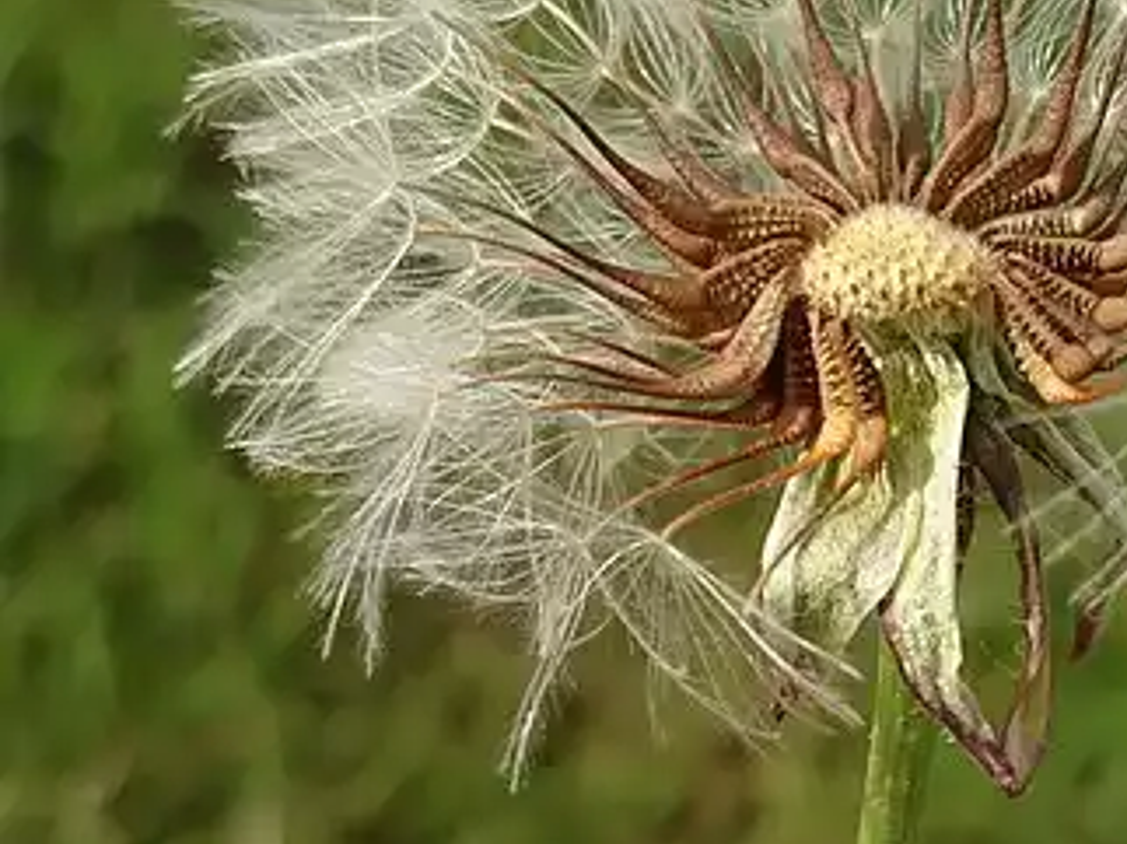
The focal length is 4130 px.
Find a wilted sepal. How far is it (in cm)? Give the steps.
Location: (894, 551)
Endpoints: (883, 358), (1006, 789)
Size in the image = sqrt((1006 - 883)**2 + (789 - 358)**2) = 448 px
Actual size ~ 1.5 cm
Depth = focal length * actual size / size in the image = 4130 * 1.5 / 448 = 13.8 cm
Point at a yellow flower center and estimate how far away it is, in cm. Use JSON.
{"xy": [897, 271], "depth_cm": 14.2}
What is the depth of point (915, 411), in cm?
14.2
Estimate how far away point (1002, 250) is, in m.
0.145
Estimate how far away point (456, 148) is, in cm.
15.6
